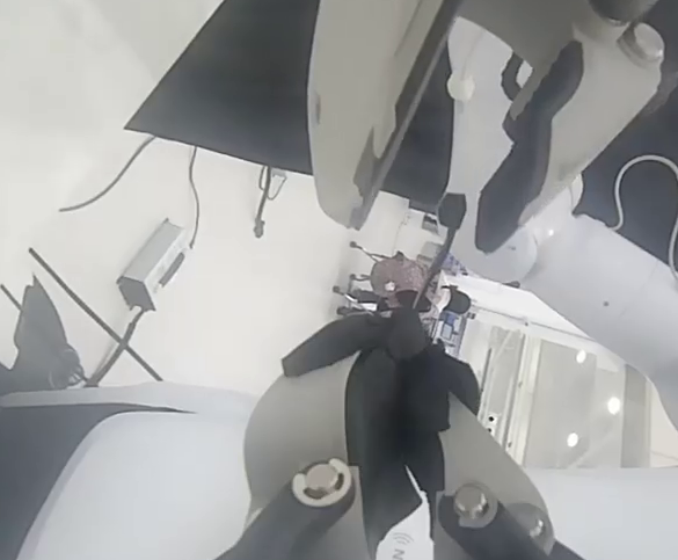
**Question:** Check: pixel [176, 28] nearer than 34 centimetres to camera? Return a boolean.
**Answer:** false

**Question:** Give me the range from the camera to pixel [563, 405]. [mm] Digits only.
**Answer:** 4737

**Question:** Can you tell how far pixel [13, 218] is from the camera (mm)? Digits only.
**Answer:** 334

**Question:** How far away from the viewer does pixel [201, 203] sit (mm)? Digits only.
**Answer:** 2046

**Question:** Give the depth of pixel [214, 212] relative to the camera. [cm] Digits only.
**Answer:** 215.0

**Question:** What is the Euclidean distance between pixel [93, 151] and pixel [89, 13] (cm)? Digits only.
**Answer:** 7.8

